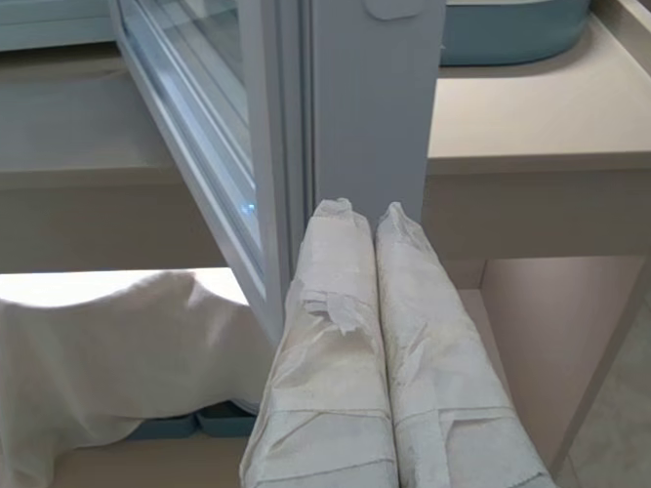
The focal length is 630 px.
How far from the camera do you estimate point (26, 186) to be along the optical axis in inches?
17.04

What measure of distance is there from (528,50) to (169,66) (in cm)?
29.3

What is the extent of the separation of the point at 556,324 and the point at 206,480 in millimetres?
463

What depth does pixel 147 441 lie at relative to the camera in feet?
2.672

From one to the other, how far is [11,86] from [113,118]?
0.107 meters

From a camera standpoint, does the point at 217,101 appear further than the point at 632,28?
No

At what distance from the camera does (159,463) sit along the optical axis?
2.614ft

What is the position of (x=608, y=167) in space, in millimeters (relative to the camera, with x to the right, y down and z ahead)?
(196, -53, 447)

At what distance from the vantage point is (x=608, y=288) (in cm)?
58.7

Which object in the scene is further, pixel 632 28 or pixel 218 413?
pixel 218 413

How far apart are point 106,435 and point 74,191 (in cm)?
45.8

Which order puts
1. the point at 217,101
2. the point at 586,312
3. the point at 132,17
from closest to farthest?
1. the point at 217,101
2. the point at 132,17
3. the point at 586,312

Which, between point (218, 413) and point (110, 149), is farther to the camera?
point (218, 413)

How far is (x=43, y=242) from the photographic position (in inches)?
18.51

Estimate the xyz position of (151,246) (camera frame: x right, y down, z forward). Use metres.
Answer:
(-0.131, 0.002, 0.479)

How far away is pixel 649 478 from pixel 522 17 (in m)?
1.029

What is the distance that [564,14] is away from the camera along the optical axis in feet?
1.718

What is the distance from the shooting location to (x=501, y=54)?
527 mm

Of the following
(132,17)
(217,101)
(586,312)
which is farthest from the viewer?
(586,312)

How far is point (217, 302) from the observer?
682mm

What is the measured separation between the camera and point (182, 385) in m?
0.741

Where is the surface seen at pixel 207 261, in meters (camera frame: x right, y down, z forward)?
(-0.092, 0.014, 0.497)

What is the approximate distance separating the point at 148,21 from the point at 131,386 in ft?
1.458
